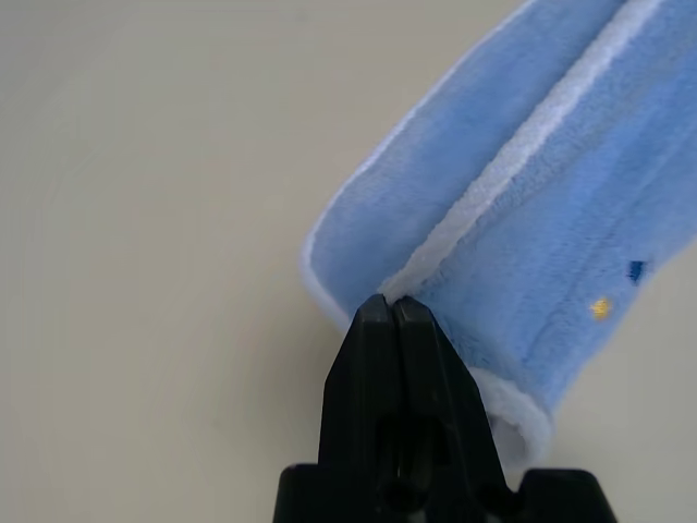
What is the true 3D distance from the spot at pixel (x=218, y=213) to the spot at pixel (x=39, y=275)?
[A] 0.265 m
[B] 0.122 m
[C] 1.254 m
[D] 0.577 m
[B]
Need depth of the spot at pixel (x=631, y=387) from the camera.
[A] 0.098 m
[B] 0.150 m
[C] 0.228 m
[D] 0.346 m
[B]
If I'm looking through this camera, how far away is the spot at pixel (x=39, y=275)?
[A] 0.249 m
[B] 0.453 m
[A]
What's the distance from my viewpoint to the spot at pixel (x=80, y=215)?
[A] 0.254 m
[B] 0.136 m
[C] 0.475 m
[A]
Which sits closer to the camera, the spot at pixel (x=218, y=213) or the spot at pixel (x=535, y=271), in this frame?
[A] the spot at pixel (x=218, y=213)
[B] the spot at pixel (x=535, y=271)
[B]
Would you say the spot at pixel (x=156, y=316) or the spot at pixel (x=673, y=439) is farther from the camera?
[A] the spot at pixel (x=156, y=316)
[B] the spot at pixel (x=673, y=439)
[A]
